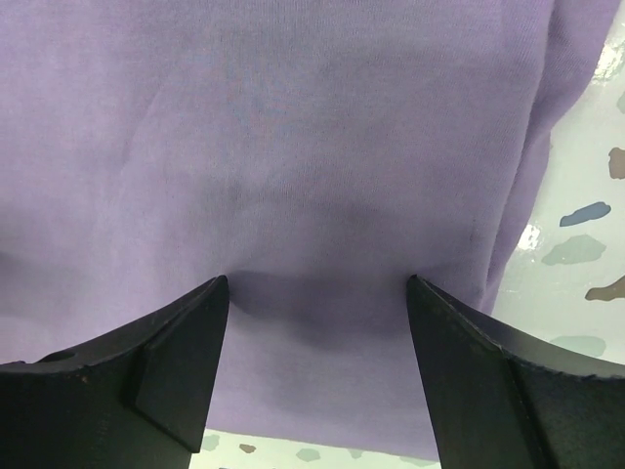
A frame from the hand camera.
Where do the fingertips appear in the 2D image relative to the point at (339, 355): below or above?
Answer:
above
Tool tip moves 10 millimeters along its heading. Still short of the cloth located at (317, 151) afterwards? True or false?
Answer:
true
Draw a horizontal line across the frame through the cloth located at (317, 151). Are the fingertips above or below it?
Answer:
below
